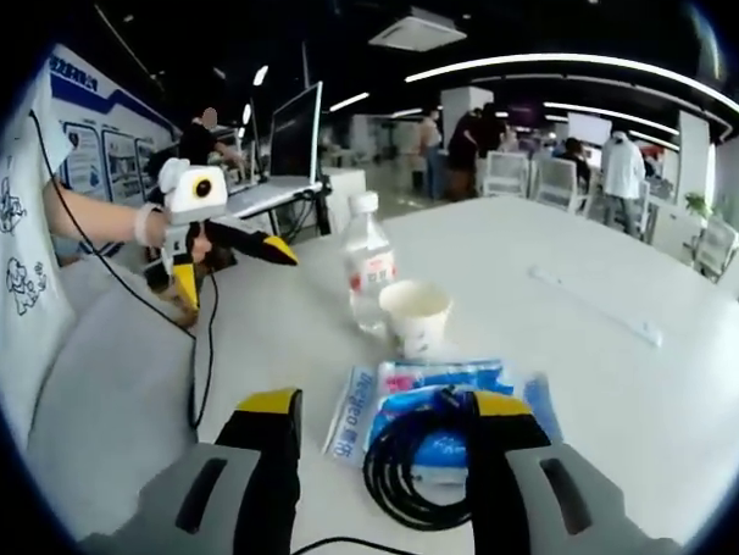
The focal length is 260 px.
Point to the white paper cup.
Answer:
(418, 316)

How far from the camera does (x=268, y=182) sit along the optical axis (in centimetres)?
74.9

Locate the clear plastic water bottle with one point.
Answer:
(368, 273)

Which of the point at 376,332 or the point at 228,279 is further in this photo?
the point at 228,279

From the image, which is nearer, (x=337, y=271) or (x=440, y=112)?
(x=337, y=271)

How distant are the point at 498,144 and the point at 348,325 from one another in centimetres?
326.8

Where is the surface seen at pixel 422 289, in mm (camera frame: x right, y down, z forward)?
(60, 14, 286)

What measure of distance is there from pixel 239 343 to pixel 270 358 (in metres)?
0.068

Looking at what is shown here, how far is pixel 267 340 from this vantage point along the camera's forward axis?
34.0 centimetres

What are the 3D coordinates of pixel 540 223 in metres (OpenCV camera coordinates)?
(0.521, -0.166, 0.651)

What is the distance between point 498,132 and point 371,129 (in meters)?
2.490

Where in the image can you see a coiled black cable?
(416, 469)

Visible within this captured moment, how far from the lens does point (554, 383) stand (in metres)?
0.217

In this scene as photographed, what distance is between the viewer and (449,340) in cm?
30.9

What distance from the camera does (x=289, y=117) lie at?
581mm

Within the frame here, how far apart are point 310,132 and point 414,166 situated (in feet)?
14.060

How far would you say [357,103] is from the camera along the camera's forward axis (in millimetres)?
4007

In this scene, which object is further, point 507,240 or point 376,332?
point 507,240

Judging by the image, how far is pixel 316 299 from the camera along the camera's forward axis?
1.390ft

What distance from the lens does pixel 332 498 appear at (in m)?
0.154
